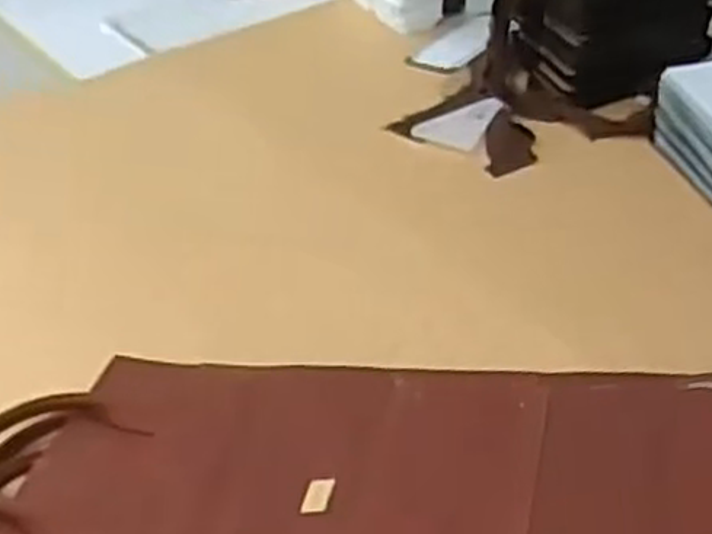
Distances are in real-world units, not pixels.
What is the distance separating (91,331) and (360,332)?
20.3cm

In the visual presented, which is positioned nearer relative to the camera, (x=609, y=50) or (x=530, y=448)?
(x=530, y=448)

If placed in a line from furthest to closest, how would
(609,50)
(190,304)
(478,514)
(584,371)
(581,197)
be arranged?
(609,50), (581,197), (190,304), (584,371), (478,514)

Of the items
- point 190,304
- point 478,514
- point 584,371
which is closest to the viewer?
point 478,514

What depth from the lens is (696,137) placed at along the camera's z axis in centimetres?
94.6

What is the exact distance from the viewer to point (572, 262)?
86.7 centimetres

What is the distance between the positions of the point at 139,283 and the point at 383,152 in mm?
288

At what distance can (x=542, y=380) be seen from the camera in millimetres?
743

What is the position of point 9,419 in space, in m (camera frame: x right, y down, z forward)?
(-0.224, 0.102, 0.740)

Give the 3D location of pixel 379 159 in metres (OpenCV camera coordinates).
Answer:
(0.025, -0.104, 1.051)

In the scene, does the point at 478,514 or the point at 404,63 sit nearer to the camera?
the point at 478,514

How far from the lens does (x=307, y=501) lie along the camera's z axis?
676 millimetres

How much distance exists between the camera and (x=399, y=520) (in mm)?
654

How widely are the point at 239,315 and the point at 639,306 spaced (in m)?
0.315

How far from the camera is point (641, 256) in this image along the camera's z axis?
0.869 m

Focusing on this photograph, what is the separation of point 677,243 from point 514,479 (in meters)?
0.321

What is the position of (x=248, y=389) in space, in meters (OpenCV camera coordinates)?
(-0.075, 0.087, 0.770)

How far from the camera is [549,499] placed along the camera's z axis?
64.2cm

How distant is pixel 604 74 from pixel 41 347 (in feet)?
1.989

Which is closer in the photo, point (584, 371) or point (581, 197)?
point (584, 371)

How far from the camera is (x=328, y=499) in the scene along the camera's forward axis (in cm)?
67.6

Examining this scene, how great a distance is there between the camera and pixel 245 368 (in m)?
0.799

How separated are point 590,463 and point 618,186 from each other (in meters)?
0.389
